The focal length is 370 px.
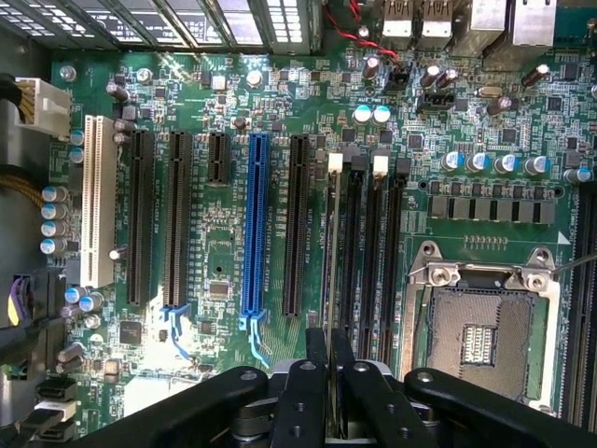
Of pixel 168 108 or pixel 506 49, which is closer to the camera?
pixel 506 49

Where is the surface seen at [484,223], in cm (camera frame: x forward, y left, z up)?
(18.3, -9.4, 0.2)

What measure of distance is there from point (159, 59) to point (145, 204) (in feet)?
0.251

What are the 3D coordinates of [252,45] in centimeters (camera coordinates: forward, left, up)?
(18.0, 2.3, 9.0)

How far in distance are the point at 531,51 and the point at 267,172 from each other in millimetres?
129

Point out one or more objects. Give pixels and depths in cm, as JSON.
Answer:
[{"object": "CPU socket", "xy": [481, 329], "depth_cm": 18.4}]

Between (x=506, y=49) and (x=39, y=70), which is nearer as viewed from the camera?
(x=506, y=49)

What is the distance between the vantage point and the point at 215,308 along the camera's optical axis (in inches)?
7.65

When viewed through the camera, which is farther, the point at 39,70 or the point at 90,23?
the point at 39,70

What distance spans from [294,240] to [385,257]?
4.7 cm

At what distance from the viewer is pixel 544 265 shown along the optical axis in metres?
0.182

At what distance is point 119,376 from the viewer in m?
0.199

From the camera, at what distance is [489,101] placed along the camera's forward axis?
0.181 meters

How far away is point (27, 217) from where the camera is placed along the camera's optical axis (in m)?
0.189

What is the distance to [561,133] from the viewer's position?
0.589 ft

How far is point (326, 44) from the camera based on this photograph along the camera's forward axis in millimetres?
185

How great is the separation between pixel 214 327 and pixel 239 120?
109mm

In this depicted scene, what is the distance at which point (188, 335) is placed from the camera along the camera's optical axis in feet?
0.643
